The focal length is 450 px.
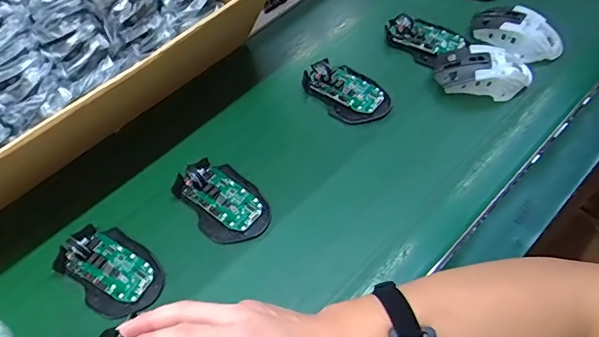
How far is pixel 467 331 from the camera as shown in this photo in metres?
0.347

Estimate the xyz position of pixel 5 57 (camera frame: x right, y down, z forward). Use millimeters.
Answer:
(-329, -124, 504)

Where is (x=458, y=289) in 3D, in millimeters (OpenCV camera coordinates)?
(132, 101, 375)

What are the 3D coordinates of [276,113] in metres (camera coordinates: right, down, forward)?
(-0.031, -0.075, 0.616)

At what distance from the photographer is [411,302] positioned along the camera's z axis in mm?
369

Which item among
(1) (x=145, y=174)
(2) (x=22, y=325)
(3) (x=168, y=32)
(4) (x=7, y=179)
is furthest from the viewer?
(1) (x=145, y=174)

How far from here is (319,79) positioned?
0.570m

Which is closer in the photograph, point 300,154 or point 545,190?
point 545,190

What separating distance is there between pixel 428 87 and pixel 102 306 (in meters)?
0.436

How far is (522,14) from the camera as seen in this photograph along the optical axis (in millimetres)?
574

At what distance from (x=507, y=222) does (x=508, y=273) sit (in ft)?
0.324

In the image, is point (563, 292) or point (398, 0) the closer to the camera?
point (563, 292)

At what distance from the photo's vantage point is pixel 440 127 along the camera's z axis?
0.525 meters

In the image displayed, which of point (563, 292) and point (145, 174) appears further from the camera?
point (145, 174)

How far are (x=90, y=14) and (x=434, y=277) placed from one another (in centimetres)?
47.9

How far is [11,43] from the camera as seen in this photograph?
0.508 m

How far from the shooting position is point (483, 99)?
55.0 centimetres

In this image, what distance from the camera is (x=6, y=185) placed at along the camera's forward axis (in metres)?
0.512

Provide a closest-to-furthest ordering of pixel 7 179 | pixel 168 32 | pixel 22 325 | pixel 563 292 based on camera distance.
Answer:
pixel 563 292
pixel 22 325
pixel 7 179
pixel 168 32

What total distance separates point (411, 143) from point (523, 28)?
212 millimetres

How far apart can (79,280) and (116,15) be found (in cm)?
31.0

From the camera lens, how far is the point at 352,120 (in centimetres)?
55.3

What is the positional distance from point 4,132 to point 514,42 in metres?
0.610
